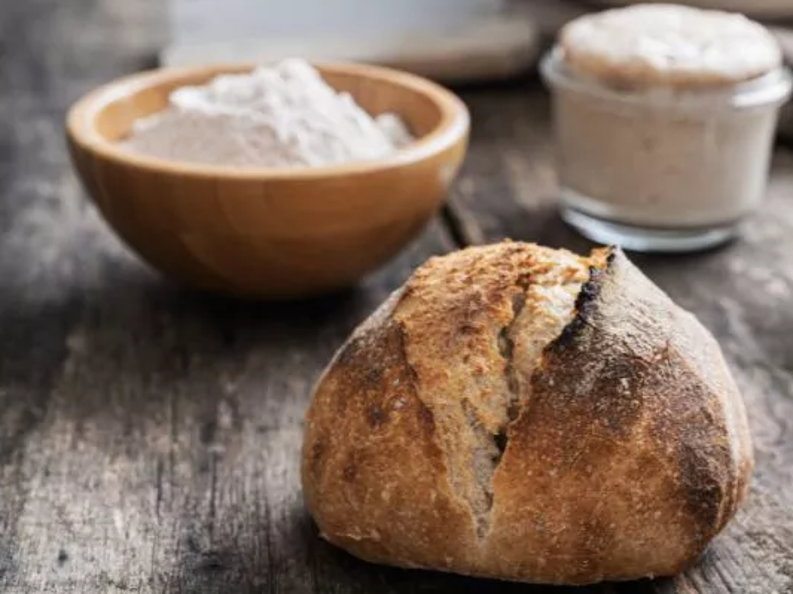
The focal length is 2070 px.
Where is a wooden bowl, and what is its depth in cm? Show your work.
Location: (268, 201)
Edge pixels: (90, 192), (450, 183)
Size in the image = √((450 − 90)² + (192 − 183)²) = 360 px
Physical size ≈ 13.0 cm
Depth = focal length × physical size ÷ size in the image = 2070 × 13.0 ÷ 360 = 74.8 cm
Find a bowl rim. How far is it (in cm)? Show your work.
Location: (161, 76)
Edge pixels: (66, 124), (467, 124)
Size in the image = 467 − 66 = 401 px
Physical size ≈ 15.0 cm
Depth = focal length × physical size ÷ size in the image = 2070 × 15.0 ÷ 401 = 77.4 cm
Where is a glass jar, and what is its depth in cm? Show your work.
Location: (661, 158)
Edge pixels: (560, 158), (771, 152)
Size in the image = √((771 − 560)² + (158 − 152)²) = 211 px
Physical size ≈ 8.4 cm
Depth = focal length × physical size ÷ size in the image = 2070 × 8.4 ÷ 211 = 82.4 cm
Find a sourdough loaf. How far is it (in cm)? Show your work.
Location: (525, 422)
Edge pixels: (307, 426), (744, 422)
Size in the image = √((744 − 307)² + (426 − 422)²) = 437 px
Physical size ≈ 12.9 cm
Depth = focal length × physical size ÷ size in the image = 2070 × 12.9 ÷ 437 = 61.1 cm
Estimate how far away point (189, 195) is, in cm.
73.0
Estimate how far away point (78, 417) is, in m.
0.702
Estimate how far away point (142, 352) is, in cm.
74.9
